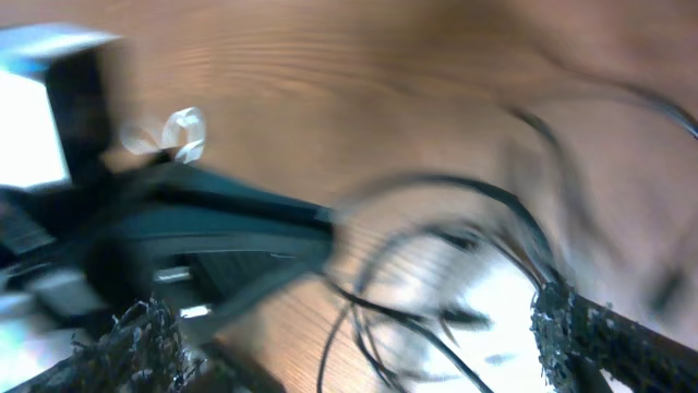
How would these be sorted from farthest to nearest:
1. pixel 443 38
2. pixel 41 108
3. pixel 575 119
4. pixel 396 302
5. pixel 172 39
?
pixel 172 39 → pixel 396 302 → pixel 443 38 → pixel 575 119 → pixel 41 108

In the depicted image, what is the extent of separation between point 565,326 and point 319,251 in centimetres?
8.4

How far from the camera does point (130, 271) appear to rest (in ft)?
0.419

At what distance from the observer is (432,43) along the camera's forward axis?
1.080 feet

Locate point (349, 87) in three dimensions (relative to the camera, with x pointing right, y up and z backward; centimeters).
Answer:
(0.4, 11.8, -39.1)

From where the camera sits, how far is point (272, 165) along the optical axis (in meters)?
0.472

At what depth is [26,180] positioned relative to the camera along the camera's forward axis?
110 millimetres

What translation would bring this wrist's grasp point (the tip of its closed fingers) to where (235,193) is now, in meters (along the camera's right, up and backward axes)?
(-0.045, 0.035, -0.050)

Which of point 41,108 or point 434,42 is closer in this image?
point 41,108

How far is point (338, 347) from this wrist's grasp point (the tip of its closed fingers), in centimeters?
33.6

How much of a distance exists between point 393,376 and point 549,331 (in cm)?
30.9

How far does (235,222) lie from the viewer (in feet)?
0.439

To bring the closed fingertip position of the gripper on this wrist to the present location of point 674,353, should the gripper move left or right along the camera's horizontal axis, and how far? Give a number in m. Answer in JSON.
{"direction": "right", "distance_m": 0.056}

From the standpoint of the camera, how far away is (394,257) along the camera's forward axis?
355mm

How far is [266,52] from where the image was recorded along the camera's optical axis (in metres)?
0.479

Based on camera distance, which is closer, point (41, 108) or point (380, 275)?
point (41, 108)

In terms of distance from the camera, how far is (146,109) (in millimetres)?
716

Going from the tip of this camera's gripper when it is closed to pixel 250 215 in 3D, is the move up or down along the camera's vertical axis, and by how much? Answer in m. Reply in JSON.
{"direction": "up", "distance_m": 0.027}

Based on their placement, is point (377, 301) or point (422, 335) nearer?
point (422, 335)

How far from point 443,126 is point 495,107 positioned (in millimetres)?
47

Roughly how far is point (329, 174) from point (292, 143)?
0.074 meters

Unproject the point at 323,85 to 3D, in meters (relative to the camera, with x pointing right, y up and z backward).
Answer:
(-0.026, 0.128, -0.414)

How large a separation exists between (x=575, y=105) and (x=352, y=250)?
0.796ft

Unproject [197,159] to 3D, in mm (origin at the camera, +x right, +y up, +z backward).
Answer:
(-247, 58, -591)

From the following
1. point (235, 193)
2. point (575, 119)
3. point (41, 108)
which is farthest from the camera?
point (575, 119)

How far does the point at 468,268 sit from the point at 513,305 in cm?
4.5

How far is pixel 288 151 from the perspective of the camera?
1.483 ft
